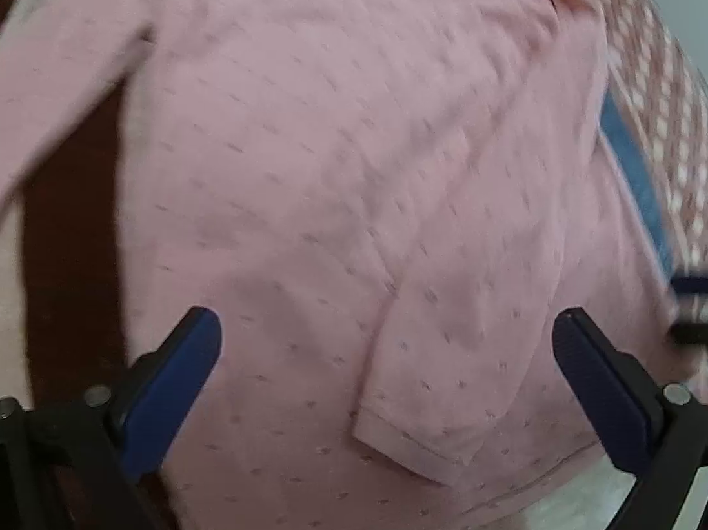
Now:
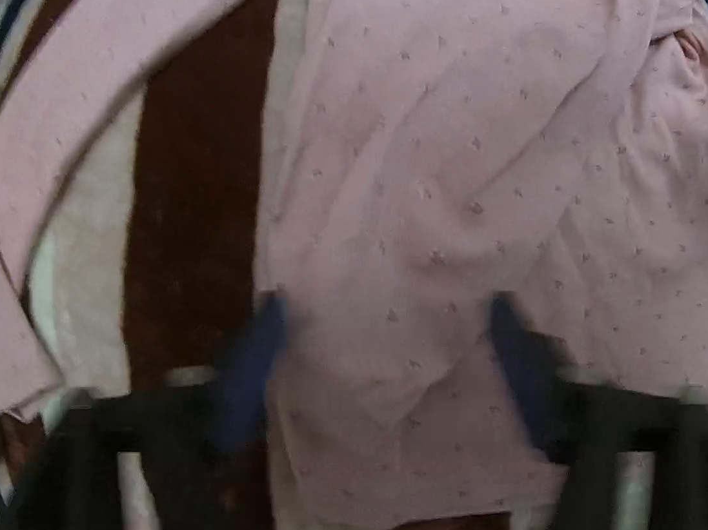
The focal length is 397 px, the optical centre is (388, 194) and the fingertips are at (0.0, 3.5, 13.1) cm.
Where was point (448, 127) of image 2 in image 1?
[289, 207]
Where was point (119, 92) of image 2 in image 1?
out of view
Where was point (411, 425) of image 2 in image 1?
[291, 482]
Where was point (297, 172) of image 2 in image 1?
[149, 269]
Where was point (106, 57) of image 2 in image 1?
out of view
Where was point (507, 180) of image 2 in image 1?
[364, 235]
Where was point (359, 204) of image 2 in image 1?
[213, 290]
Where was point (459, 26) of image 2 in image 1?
[292, 110]
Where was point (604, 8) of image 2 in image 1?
[444, 62]
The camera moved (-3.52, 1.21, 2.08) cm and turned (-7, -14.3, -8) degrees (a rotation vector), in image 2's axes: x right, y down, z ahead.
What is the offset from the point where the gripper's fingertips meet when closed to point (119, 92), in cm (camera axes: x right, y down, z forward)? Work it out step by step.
In image 1: out of view, so can't triangulate
Depth ≈ 18.3 cm
Right of the camera ≈ -15.4 cm
Down from the camera ≈ -5.9 cm
Offset = (right, down, depth) - fingertips = (-15.4, -5.9, 18.3) - (0.0, 3.5, 13.1) = (-15.4, -9.4, 5.2) cm
Would the fingertips close on that exact spot? no
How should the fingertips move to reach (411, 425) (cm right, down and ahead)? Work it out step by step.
In image 1: (291, 482)
Lens distortion: too large to triangulate
Depth ≈ 16.5 cm
Right of the camera ≈ 1.1 cm
Down from the camera ≈ 10.9 cm
Offset = (right, down, depth) - fingertips = (1.1, 10.9, 16.5) - (0.0, 3.5, 13.1) = (1.1, 7.4, 3.4) cm
Would the fingertips close on that exact spot? no
